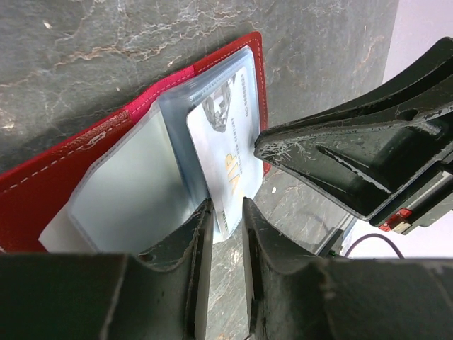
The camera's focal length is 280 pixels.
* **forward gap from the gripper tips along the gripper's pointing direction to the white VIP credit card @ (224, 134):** 2.2 cm
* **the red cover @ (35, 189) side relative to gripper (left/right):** left
